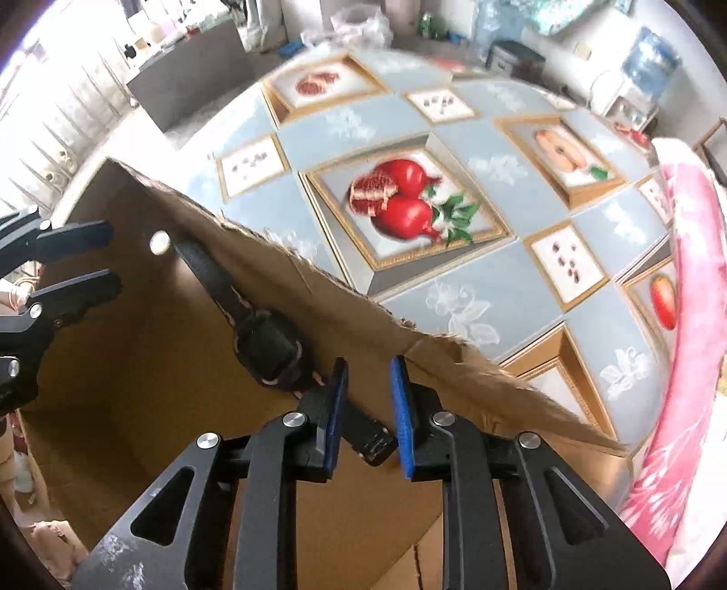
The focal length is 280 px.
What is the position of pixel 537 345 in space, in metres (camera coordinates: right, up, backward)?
(0.119, -0.034, -0.173)

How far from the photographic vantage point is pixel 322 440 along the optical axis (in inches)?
2.80

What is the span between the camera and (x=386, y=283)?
0.620 ft

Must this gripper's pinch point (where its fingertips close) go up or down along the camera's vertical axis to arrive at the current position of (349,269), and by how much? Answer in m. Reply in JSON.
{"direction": "up", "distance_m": 0.056}

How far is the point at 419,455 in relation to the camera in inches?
2.60

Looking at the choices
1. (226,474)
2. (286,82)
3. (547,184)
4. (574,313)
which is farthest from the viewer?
(286,82)

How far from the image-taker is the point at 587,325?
174 mm

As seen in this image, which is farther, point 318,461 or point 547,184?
point 547,184

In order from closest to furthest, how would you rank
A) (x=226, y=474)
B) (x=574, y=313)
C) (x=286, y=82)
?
(x=226, y=474) → (x=574, y=313) → (x=286, y=82)

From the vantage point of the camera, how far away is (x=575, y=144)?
0.775 feet

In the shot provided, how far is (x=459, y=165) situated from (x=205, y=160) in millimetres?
254

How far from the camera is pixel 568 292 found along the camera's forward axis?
0.184m

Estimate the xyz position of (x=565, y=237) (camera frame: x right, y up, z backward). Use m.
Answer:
(0.170, 0.053, -0.198)

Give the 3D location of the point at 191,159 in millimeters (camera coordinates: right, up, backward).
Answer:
(-199, 152, -233)

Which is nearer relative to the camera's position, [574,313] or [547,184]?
[574,313]

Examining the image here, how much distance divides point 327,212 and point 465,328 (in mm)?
132

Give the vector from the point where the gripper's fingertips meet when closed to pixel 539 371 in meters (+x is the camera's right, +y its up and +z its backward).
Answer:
(0.117, -0.015, -0.038)

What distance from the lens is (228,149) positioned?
0.232m

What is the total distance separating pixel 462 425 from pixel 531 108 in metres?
0.383

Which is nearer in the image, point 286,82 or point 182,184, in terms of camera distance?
point 182,184

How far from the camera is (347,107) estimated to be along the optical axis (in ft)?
0.805

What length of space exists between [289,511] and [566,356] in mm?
205

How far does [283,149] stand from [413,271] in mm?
170

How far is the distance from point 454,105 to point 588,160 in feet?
0.577

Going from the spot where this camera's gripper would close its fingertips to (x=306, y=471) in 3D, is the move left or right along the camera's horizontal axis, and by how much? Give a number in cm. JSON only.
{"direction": "left", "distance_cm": 1.9}

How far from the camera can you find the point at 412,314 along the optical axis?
0.183 m

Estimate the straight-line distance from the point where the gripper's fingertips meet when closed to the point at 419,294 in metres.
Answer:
0.076
